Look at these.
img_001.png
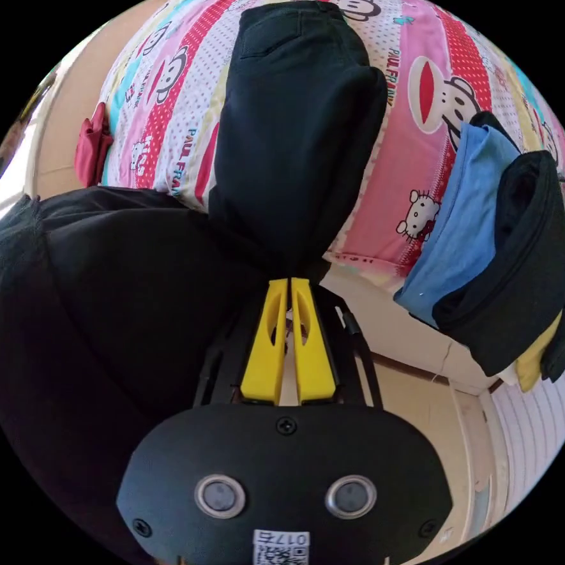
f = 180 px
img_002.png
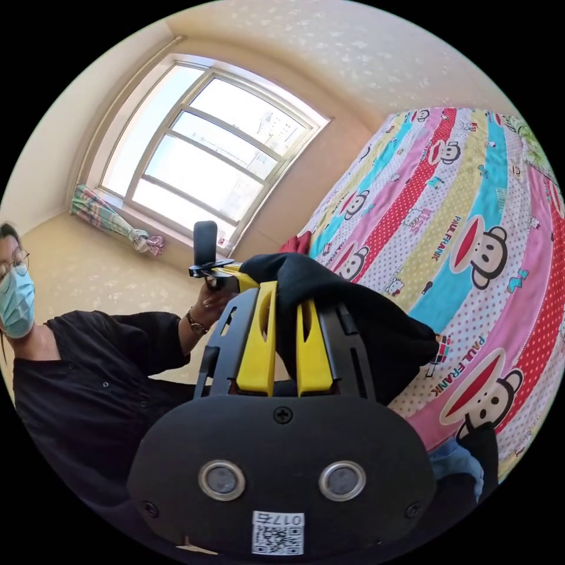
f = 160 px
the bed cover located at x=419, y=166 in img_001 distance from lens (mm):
216
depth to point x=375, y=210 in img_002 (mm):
673
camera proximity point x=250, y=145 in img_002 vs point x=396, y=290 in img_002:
point x=396, y=290 in img_002
